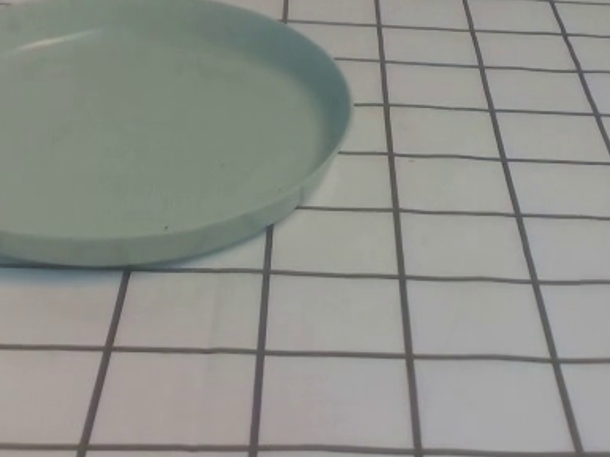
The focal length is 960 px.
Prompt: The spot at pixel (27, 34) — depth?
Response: 18.9 in.

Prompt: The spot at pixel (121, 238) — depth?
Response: 13.6 in.

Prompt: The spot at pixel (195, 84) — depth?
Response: 18.3 in.

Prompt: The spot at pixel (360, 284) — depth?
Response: 13.9 in.

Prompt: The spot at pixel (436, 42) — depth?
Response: 20.4 in.

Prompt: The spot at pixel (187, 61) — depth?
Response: 19.0 in.

